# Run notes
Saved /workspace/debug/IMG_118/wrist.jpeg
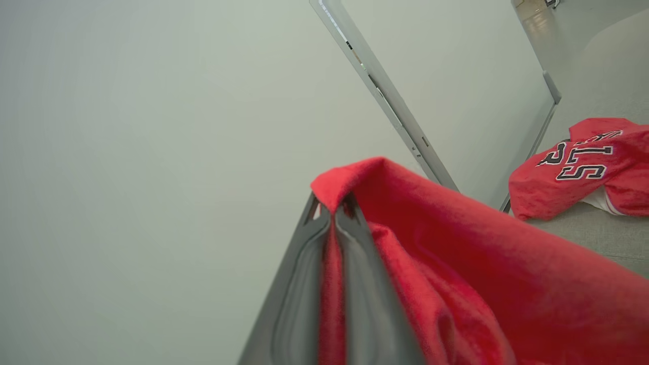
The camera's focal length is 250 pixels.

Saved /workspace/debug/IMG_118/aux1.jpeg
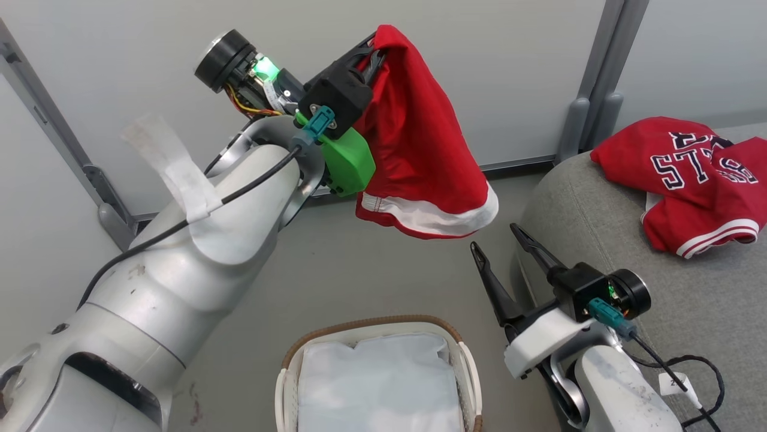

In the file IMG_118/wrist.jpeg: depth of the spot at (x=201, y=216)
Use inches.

17.4

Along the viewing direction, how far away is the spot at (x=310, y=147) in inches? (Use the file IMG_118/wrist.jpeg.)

22.3

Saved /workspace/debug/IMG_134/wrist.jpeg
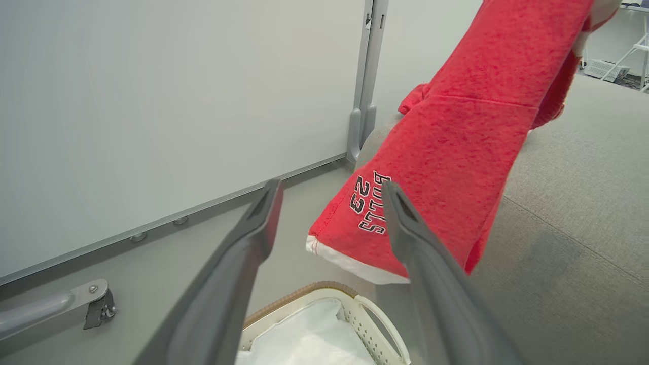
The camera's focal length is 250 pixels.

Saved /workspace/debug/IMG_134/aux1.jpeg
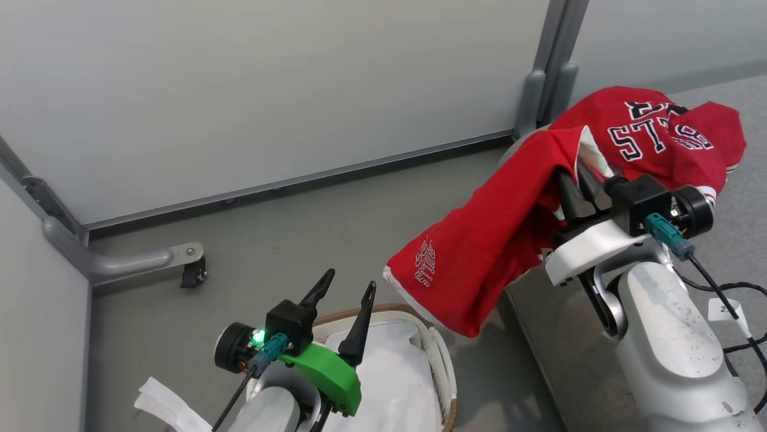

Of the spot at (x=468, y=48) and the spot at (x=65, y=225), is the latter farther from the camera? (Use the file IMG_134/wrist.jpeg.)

yes

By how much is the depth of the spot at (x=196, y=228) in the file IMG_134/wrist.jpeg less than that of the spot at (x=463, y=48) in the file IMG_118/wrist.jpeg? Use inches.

8.1

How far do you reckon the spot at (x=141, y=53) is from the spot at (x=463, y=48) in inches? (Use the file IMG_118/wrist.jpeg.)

38.5

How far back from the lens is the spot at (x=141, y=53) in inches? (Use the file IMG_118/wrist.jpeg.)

16.0

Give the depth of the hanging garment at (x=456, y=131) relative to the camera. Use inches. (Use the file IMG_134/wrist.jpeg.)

7.5

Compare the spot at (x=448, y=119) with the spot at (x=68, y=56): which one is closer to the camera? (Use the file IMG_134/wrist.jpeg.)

spot at (x=448, y=119)

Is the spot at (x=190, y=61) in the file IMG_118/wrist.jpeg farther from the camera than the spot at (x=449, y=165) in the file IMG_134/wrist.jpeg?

yes

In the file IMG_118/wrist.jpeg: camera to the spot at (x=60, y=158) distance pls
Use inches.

13.7

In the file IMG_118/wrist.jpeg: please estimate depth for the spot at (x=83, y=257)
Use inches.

13.9

